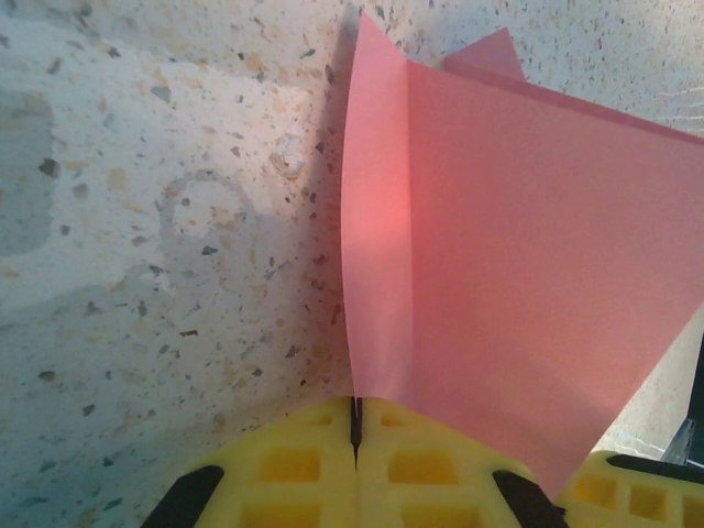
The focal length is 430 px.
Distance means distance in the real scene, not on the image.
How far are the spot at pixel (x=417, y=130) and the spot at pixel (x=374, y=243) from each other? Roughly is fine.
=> 3 cm
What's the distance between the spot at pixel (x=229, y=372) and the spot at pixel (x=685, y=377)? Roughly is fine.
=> 60 cm
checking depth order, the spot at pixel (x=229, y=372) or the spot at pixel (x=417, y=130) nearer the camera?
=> the spot at pixel (x=229, y=372)
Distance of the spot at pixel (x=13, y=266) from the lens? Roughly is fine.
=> 6 cm
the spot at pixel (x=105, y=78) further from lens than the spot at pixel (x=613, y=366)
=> no
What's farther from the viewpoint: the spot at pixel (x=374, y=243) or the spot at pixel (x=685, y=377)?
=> the spot at pixel (x=685, y=377)
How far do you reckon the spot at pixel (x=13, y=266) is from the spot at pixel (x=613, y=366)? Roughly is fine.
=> 12 cm
